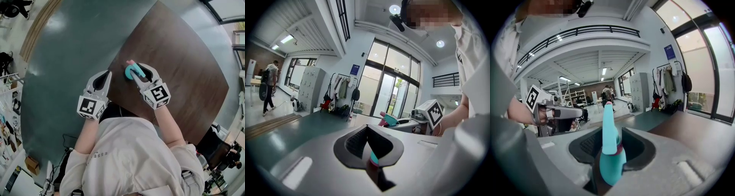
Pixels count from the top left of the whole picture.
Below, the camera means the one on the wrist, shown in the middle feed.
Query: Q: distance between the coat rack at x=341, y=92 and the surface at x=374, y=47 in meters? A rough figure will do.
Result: I'd say 2.8m.
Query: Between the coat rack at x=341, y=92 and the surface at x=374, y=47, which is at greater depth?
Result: The surface at x=374, y=47 is the farther one.
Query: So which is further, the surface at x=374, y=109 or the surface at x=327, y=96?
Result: The surface at x=374, y=109 is farther.
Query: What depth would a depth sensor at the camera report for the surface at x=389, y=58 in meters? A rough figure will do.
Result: Its depth is about 2.6m.
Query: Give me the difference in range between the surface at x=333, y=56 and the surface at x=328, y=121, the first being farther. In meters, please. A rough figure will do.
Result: About 0.7m.
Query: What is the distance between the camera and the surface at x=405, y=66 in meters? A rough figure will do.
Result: 2.7m or so.
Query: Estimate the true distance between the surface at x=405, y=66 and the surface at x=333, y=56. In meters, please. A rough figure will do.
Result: Roughly 3.8m.
